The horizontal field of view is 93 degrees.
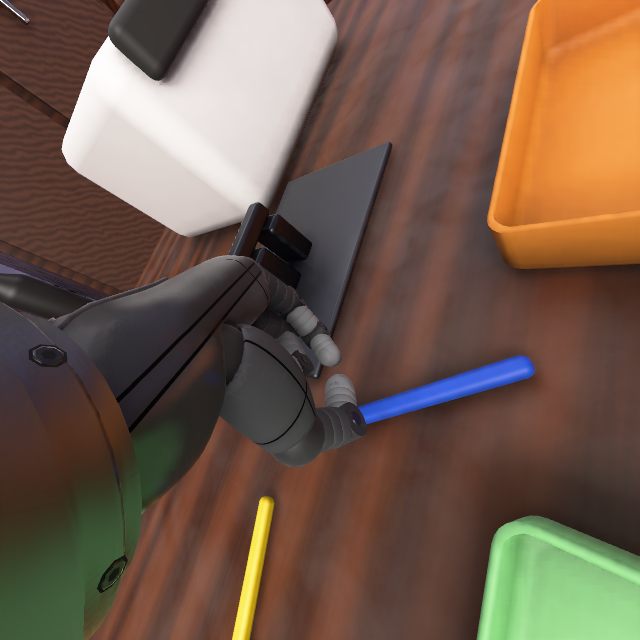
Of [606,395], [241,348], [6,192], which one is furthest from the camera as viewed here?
[6,192]

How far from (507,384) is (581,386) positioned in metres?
0.025

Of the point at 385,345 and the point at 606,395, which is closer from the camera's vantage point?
the point at 606,395

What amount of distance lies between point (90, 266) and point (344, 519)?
1.566m

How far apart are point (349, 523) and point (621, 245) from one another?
0.548ft

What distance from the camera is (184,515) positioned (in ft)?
0.776

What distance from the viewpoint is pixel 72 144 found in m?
0.317

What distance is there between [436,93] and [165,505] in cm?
40.5

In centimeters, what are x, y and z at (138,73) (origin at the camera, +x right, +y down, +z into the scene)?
(-13.9, -18.9, 23.2)

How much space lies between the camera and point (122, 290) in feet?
4.593

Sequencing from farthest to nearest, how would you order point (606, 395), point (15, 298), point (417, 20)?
1. point (15, 298)
2. point (417, 20)
3. point (606, 395)

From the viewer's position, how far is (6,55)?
109.8 centimetres

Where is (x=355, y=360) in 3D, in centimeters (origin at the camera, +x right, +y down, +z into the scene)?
(2.2, 2.5, 19.0)

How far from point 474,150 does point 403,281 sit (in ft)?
0.317

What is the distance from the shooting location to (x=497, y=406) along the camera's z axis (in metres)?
0.132

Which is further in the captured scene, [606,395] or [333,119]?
[333,119]

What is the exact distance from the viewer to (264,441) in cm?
8.5

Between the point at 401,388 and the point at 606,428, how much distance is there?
80 mm

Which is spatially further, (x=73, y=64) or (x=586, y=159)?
(x=73, y=64)

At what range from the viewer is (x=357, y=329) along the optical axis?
198 mm

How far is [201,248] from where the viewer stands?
0.443m

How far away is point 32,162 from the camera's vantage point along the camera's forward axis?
1162mm

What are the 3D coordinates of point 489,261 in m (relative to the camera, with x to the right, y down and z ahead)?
(0.089, -0.031, 0.160)
